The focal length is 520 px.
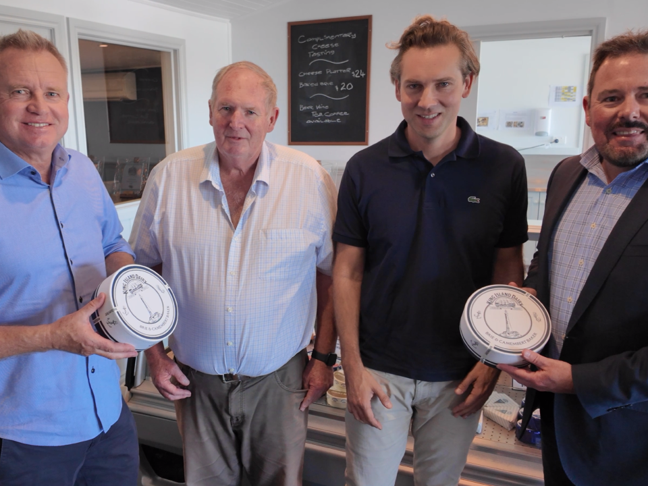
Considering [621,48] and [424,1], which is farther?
[424,1]

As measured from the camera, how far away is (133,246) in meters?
1.59

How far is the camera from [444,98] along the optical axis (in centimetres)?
131

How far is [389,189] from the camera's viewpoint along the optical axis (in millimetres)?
1417

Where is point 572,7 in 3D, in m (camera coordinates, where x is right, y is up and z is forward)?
(1.60, 1.52, 3.29)

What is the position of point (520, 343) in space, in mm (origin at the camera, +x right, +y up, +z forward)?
(454, -231, 1179)

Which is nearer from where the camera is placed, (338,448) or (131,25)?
(338,448)

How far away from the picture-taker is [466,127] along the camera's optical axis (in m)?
1.42

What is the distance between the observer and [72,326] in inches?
43.9

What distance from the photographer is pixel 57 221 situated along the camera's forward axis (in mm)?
1264

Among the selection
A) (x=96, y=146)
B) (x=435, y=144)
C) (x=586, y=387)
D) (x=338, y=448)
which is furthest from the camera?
(x=96, y=146)

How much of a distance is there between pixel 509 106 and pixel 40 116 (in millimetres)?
5665

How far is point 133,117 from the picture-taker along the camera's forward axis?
3.75 metres

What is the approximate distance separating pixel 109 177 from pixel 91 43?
0.86 m

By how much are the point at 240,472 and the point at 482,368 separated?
841 millimetres

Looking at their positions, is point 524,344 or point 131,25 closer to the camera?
point 524,344

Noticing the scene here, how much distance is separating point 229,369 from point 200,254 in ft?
1.11

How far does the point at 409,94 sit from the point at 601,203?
21.3 inches

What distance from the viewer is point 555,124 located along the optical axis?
18.9 feet

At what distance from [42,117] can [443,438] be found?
1.31 meters

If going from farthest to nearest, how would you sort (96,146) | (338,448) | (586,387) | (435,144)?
(96,146)
(338,448)
(435,144)
(586,387)

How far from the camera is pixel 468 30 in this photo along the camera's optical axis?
357cm

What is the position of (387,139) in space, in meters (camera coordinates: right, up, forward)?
(0.18, 0.30, 1.48)
